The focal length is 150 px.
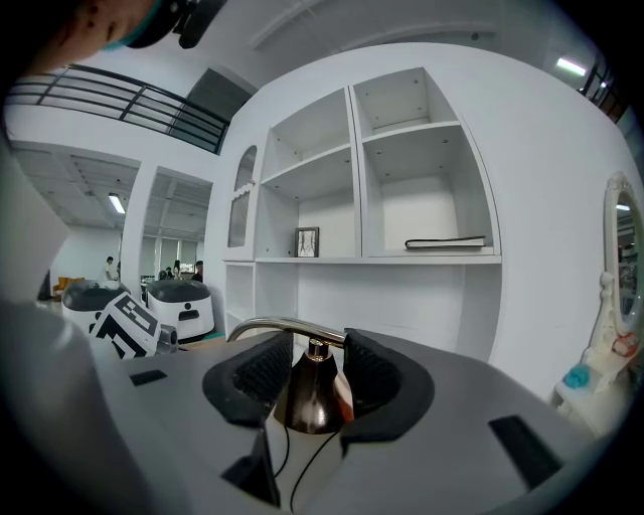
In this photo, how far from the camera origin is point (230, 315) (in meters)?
0.66

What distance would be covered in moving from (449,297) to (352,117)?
0.65m

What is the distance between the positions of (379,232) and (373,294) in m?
0.24

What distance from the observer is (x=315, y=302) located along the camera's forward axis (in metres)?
0.68

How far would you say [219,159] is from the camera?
5.802 ft

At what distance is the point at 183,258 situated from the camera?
462.4 cm

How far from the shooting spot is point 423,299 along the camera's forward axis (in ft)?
1.47

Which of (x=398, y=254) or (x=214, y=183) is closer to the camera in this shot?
(x=398, y=254)

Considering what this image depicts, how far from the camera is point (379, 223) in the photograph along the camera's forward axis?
44.6 cm

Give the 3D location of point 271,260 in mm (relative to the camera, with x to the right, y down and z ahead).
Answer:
(-171, 18, 502)

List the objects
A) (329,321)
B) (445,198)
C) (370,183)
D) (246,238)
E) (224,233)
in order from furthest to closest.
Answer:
1. (224,233)
2. (329,321)
3. (246,238)
4. (445,198)
5. (370,183)

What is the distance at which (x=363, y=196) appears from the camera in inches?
13.27

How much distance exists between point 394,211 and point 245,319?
74.2cm

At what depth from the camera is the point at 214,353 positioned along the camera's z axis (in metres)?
0.06

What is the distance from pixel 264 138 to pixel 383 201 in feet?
2.01

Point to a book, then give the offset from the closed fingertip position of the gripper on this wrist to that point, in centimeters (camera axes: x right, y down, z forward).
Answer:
[449,242], offset (23.2, -7.4, 11.5)

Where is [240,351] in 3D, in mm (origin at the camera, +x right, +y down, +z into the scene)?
(-44, 53, 69)

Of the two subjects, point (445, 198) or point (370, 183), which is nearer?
point (370, 183)

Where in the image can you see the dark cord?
(305, 469)
